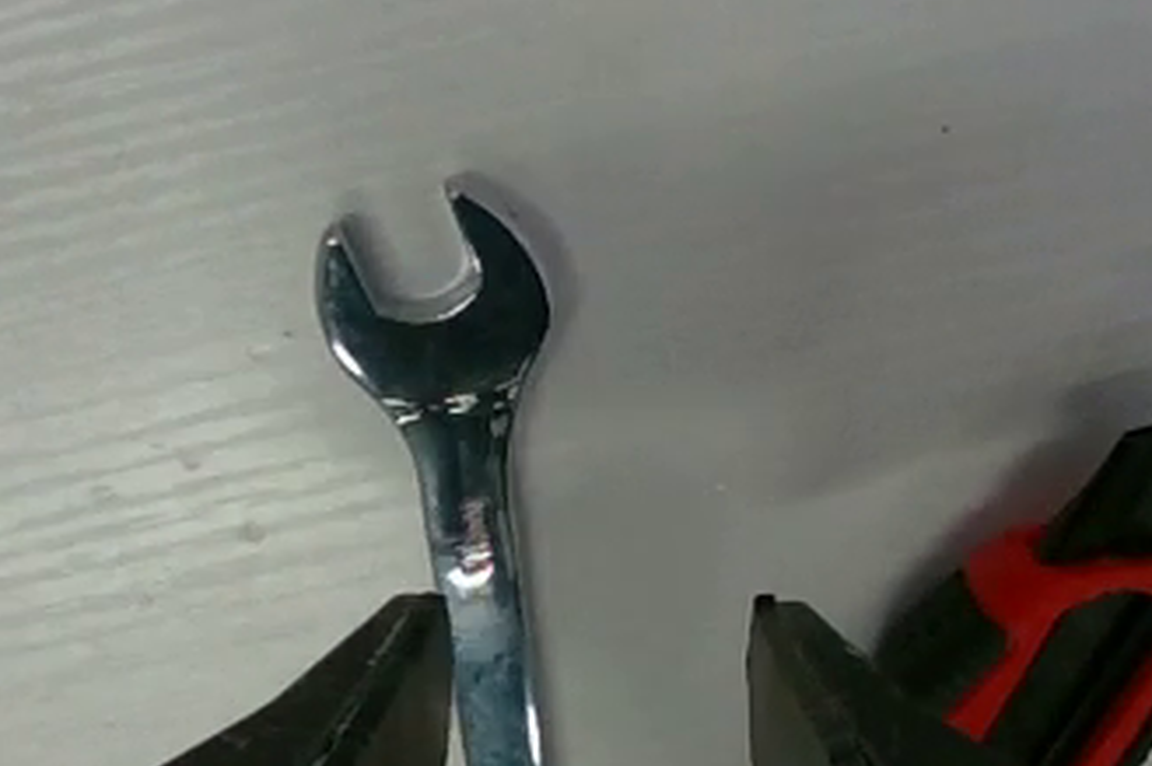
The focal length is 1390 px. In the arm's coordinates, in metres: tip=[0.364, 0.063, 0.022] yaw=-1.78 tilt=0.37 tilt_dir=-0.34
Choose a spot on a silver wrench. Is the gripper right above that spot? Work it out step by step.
Silver wrench: at (446, 372)
Where the gripper would land: (588, 542)
Gap right in the image ≈ -0.015 m
Gap up in the image ≈ 0.024 m
Image right, in the arm's axes = (cos(yaw), sin(yaw)) = (cos(-1.78), sin(-1.78)) = (-0.208, -0.978)
Image up, in the arm's axes = (-sin(yaw), cos(yaw)) = (0.978, -0.208)
Move = gap right · image right + gap up · image up = -0.015 · (-0.208, -0.978) + 0.024 · (0.978, -0.208) = (0.027, 0.010) m
Target = tip + move = (0.364, 0.063) + (0.027, 0.010) = (0.391, 0.073) m
Length of the move = √(0.027² + 0.010²) = 0.029 m
Lined up (within 0.02 m)? 0.029 ≥ 0.02, so no
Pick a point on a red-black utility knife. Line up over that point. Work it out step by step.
Red-black utility knife: at (1062, 648)
Where the gripper would land: (588, 542)
Gap right in the image ≈ 0.054 m
Gap up in the image ≈ -0.009 m
Image right, in the arm's axes = (cos(yaw), sin(yaw)) = (cos(-1.78), sin(-1.78)) = (-0.208, -0.978)
Image up, in the arm's axes = (-sin(yaw), cos(yaw)) = (0.978, -0.208)
Move = gap right · image right + gap up · image up = 0.054 · (-0.208, -0.978) + (-0.009) · (0.978, -0.208) = (-0.020, -0.051) m
Target = tip + move = (0.364, 0.063) + (-0.020, -0.051) = (0.344, 0.012) m
Length of the move = √((-0.020)² + (-0.051)²) = 0.055 m
Already lined up (within 0.02 m)? 0.055 ≥ 0.02, so no
